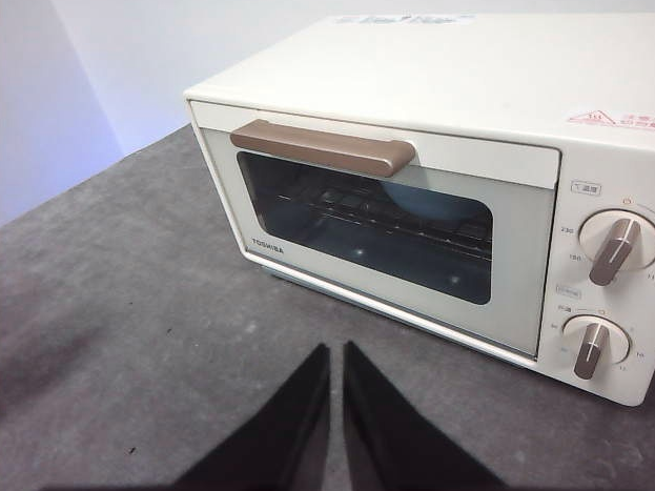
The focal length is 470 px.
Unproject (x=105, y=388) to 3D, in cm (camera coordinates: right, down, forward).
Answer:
(-19.6, 12.6, 42.4)

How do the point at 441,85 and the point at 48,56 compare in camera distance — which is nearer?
the point at 441,85

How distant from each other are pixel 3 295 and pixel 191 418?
33.8 centimetres

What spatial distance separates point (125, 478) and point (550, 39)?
0.437m

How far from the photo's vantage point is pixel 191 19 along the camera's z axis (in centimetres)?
81.6

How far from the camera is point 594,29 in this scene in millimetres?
328

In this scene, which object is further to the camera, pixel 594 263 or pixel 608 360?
pixel 608 360

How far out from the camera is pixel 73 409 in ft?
1.351

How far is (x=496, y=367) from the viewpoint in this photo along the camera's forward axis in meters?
0.368

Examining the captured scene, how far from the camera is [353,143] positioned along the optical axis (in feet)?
0.946

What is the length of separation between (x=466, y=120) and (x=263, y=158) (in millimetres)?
192

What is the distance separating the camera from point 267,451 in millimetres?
74

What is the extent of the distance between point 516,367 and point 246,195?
0.262 metres

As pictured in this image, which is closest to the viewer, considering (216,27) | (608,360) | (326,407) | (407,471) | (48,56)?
(407,471)

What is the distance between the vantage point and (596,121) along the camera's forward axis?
228 mm

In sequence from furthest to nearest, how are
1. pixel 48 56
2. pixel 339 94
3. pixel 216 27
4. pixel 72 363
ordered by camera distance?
pixel 48 56
pixel 216 27
pixel 72 363
pixel 339 94

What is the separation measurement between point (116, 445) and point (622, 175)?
0.389 m

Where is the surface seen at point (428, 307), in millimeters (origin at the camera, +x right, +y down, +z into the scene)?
(78, 48, 366)

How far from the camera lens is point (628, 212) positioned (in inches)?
8.80

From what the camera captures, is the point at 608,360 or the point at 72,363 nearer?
the point at 608,360

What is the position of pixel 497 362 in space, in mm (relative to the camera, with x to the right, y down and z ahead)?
(133, 92, 371)

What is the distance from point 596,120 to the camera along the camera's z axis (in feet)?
0.751

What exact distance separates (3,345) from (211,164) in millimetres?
303
